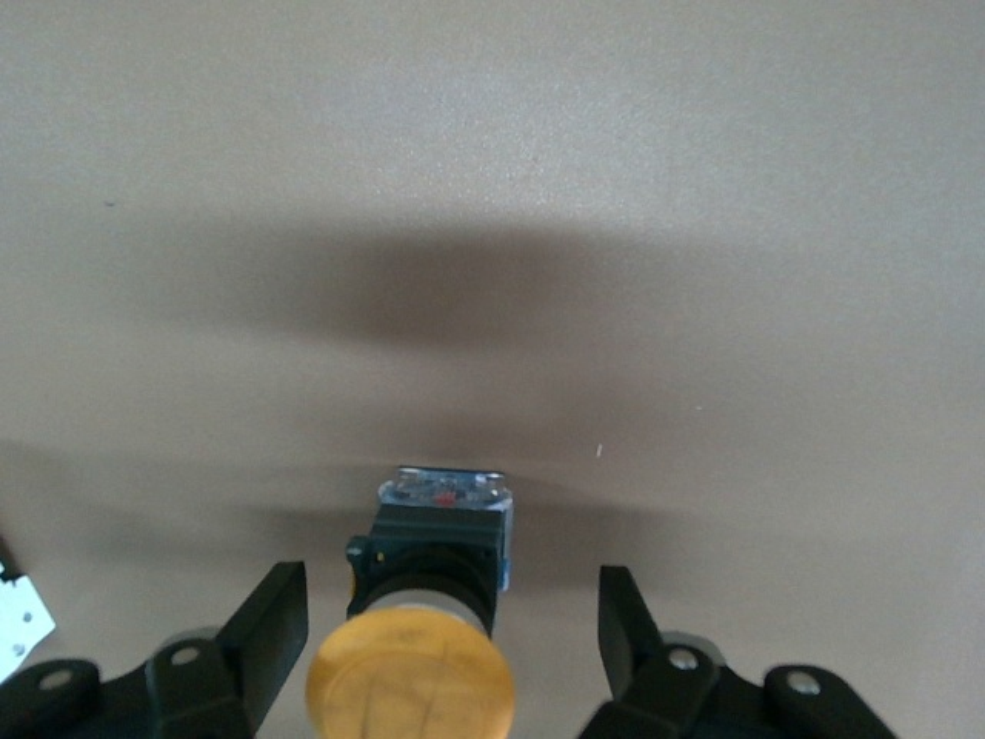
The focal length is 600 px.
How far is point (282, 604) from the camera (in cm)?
13.7
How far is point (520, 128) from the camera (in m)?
0.152
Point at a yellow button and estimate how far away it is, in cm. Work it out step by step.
Position in the image: (414, 695)
Opposite edges: (308, 672), (510, 672)
Size in pixels = 510 − 308 = 202 px
Actual size ≈ 3.7 cm
Distance = focal length × actual size ÷ size in pixels = 600 × 3.7 ÷ 202 = 11.0 cm
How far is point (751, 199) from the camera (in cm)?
15.6
